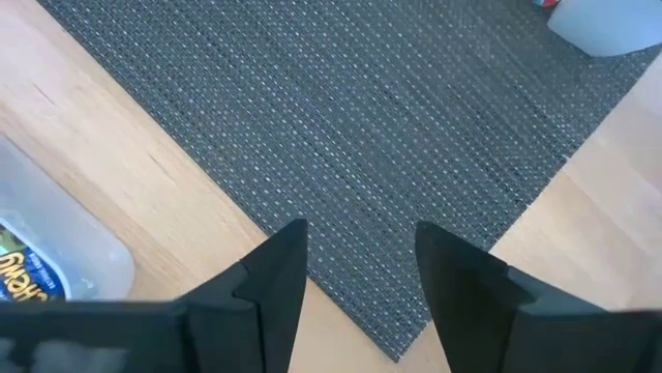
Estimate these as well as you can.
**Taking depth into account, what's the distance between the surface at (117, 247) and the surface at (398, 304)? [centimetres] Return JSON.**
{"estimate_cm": 19}

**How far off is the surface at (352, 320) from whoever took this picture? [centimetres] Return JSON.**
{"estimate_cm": 23}

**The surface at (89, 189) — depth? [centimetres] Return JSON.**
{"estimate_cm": 22}

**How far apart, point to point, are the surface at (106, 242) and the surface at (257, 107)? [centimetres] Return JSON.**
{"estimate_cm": 13}

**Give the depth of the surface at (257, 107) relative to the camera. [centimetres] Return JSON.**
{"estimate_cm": 23}

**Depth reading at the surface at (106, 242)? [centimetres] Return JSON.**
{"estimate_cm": 21}

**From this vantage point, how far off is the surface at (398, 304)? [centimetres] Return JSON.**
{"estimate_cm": 23}

